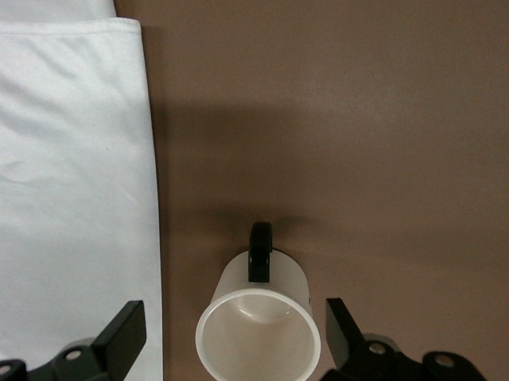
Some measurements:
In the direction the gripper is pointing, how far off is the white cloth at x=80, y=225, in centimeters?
15.3 cm
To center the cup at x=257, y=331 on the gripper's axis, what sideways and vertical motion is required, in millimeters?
Right by 13 mm; down by 98 mm
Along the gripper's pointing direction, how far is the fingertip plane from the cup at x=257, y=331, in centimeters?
13.5 cm
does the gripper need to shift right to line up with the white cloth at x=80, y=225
No
